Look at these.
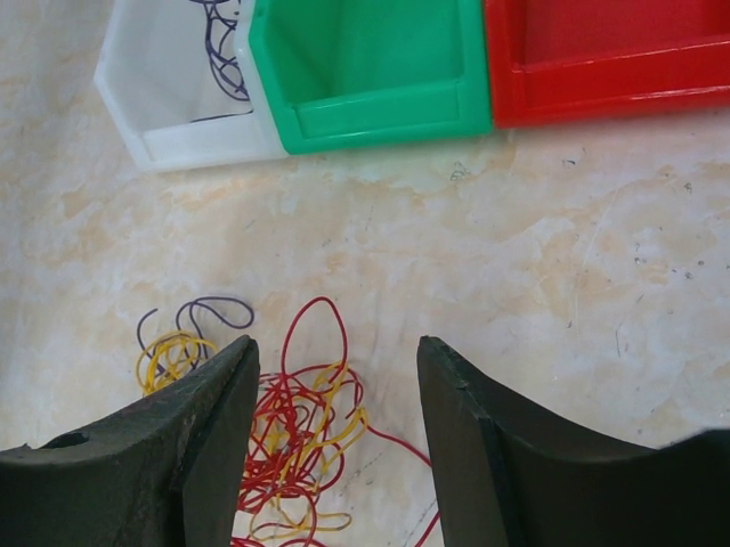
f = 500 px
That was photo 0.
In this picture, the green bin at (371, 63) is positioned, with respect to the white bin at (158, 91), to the right.
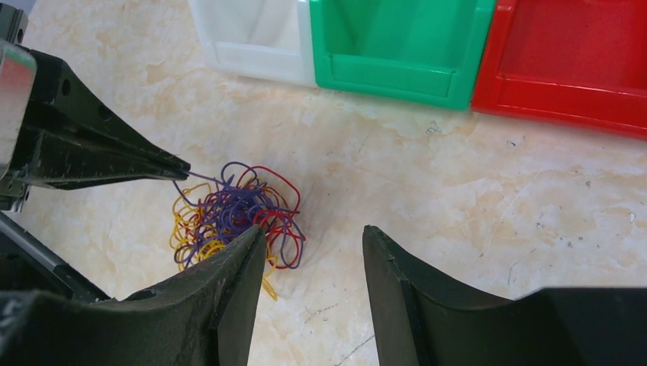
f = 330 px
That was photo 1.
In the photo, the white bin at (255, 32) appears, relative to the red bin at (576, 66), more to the left.
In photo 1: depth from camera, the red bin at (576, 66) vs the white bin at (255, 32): closer
